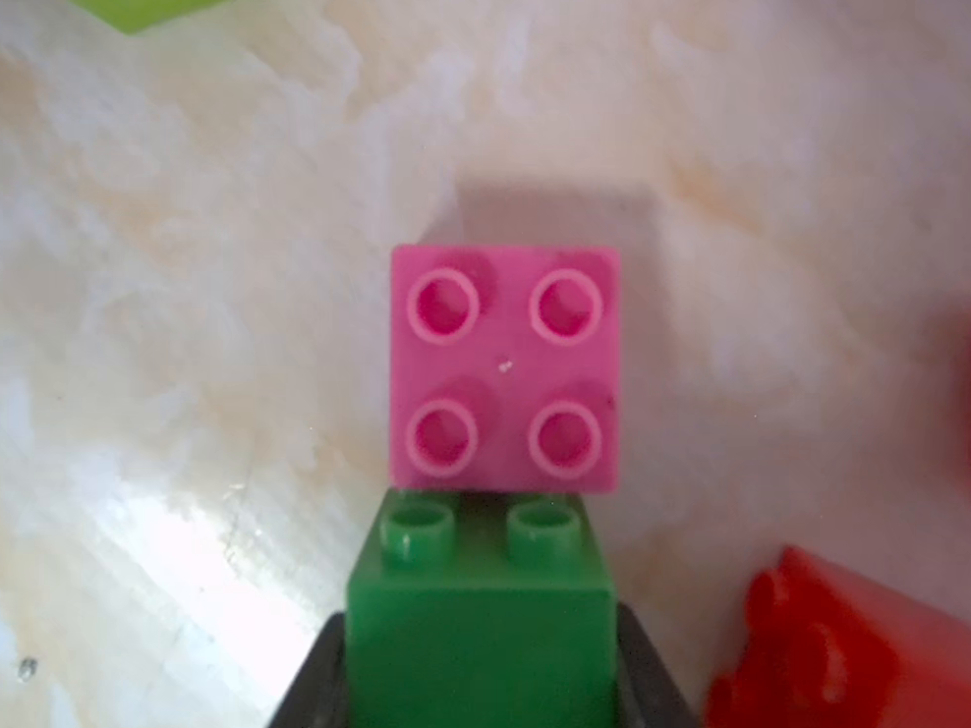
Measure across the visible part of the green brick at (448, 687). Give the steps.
Actual size ≈ 3.1 cm
Edges: (350, 688), (614, 687)
Size in pixels = sqrt((614 - 350)^2 + (688 - 687)^2) = 264 px
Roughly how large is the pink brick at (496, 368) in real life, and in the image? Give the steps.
Actual size ≈ 3.1 cm
Edges: (392, 367), (619, 370)
Size in pixels = sqrt((619 - 392)^2 + (370 - 367)^2) = 227 px
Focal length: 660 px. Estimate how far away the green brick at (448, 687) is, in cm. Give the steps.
Depth = focal length * actual size / size in pixels = 660 * 3.1 / 264 = 7.8 cm
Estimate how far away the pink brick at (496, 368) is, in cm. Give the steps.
Depth = focal length * actual size / size in pixels = 660 * 3.1 / 227 = 9.0 cm
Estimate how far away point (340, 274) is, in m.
0.11
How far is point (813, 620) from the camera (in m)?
0.09
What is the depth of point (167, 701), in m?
0.11
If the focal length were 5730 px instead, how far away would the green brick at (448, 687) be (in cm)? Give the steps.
Depth = focal length * actual size / size in pixels = 5730 * 3.1 / 264 = 67.3 cm
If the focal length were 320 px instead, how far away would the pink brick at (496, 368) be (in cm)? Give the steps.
Depth = focal length * actual size / size in pixels = 320 * 3.1 / 227 = 4.4 cm
